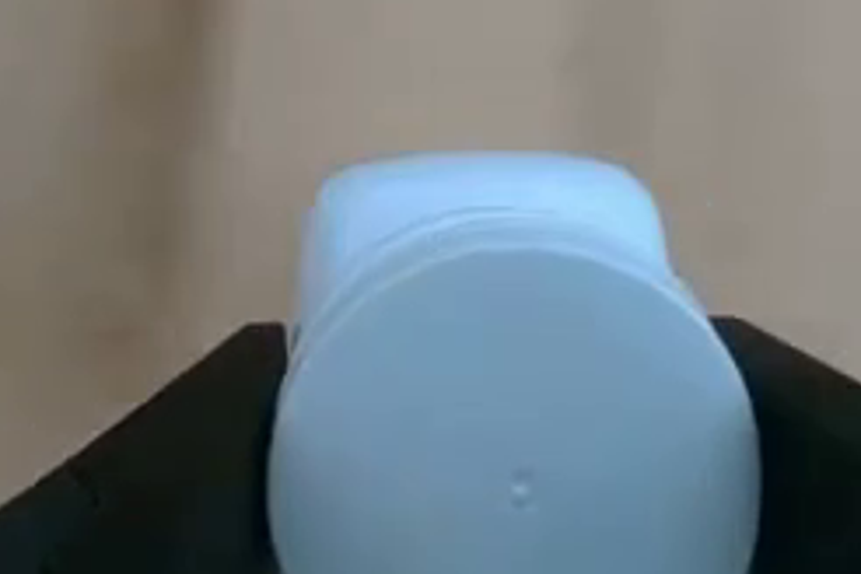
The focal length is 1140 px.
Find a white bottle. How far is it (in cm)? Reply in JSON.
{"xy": [516, 446], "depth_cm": 8.6}
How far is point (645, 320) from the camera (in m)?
0.086
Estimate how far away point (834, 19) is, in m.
0.278
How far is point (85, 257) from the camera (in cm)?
35.1
